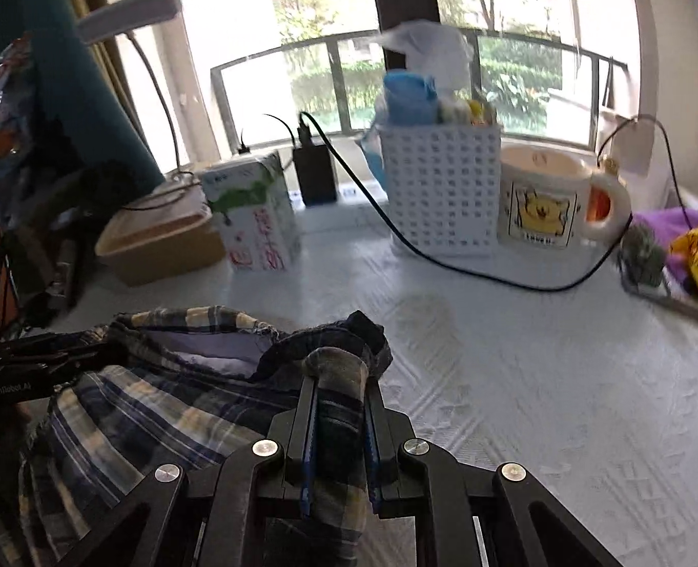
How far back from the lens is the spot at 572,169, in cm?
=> Somewhere near 22.6 cm.
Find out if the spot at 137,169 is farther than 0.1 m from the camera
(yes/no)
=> Yes.
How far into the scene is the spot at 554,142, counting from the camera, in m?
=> The depth is 1.456 m.
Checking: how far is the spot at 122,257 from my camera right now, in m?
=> The depth is 0.269 m.
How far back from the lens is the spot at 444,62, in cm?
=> That's 23.5 cm.
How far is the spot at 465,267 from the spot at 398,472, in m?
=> ~0.203 m
